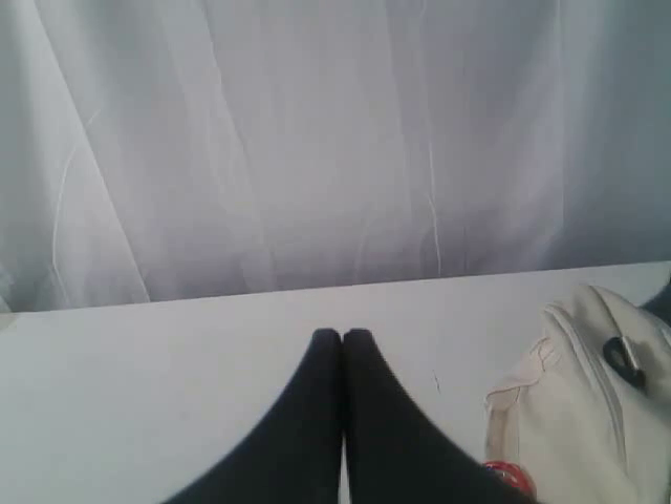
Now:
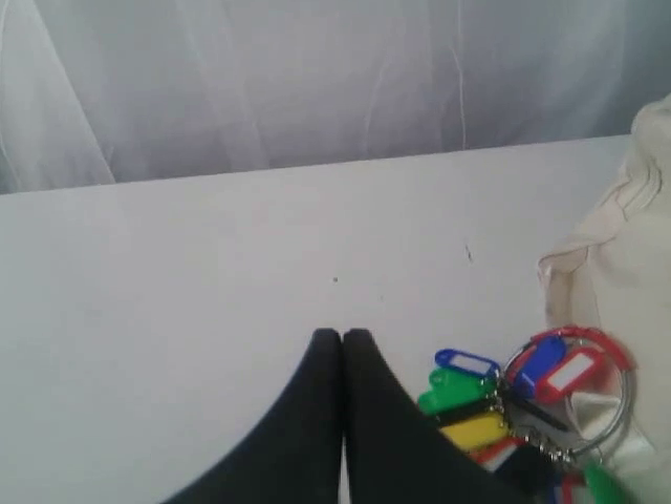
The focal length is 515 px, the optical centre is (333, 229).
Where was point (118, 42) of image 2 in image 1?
[161, 190]
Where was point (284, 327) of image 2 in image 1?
hidden
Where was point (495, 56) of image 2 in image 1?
[461, 204]
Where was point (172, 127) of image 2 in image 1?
[199, 253]
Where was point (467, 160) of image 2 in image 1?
[440, 289]
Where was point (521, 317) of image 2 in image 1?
[472, 444]
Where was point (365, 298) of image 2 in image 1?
hidden
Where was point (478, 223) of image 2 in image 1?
[445, 354]
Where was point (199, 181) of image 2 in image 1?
[222, 301]
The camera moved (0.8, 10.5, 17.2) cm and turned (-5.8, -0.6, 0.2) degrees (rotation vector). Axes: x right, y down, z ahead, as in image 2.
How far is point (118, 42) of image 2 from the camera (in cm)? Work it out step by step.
Match in image 1: (161, 190)
Lens distortion: small
With the camera's turn undone = (161, 190) rotated by (5.8, 0.6, -0.2) degrees = (165, 138)
Disparity in y = 138 - 42 = 96 px
Pixels from centre = 138 - 229 = -91 px
Depth = (focal length * move down - pixels from centre * move ahead) / disparity = (515 * 10.5 - (-91) * 17.2) / 96 = (5407.5 - (-1565.2)) / 96 = 6972.7 / 96 = 72.6 cm
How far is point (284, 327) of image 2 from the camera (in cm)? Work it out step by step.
Match in image 1: hidden, so can't triangulate
Depth by eye ~ 44.1 cm
